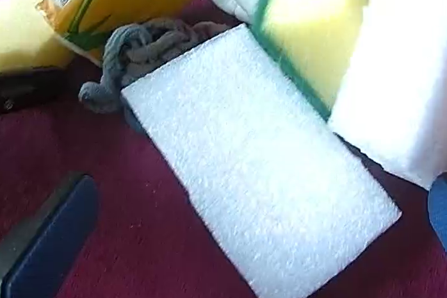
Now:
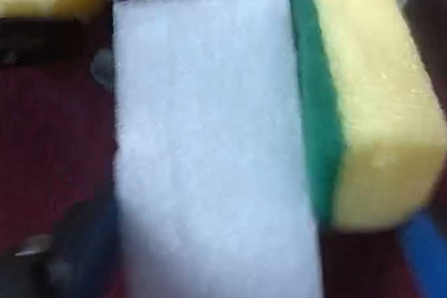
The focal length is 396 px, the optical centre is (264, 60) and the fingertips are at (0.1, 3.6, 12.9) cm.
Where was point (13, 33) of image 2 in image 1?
[7, 84]
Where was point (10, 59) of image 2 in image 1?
[9, 105]
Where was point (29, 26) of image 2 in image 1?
[19, 77]
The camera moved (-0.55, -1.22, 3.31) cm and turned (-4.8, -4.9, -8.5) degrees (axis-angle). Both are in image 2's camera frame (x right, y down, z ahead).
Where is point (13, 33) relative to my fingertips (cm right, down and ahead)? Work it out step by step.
Same point in image 1: (7, 84)
Lens distortion: too large to triangulate
Estimated depth ~ 11.2 cm
Right of the camera ~ -8.4 cm
Down from the camera ~ -0.9 cm
From the fingertips = (right, down, depth) - fingertips = (-8.4, -0.9, 11.2) - (0.1, 3.6, 12.9) = (-8.5, -4.5, -1.7) cm
Between the fingers? no
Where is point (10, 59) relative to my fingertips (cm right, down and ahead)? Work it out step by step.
Same point in image 1: (9, 105)
Lens distortion: too large to triangulate
Estimated depth ~ 11.1 cm
Right of the camera ~ -8.4 cm
Down from the camera ~ 0.0 cm
From the fingertips = (right, down, depth) - fingertips = (-8.4, 0.0, 11.1) - (0.1, 3.6, 12.9) = (-8.5, -3.6, -1.8) cm
Between the fingers? no
